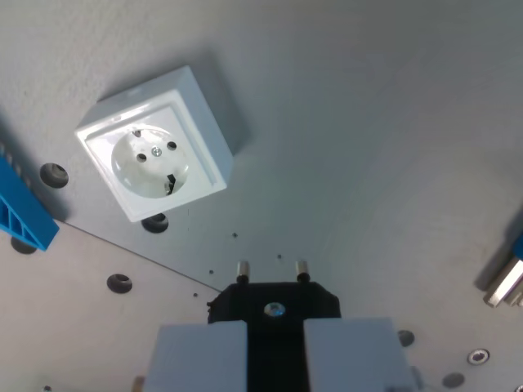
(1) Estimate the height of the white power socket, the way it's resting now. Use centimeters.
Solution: 5
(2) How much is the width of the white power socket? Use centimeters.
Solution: 7
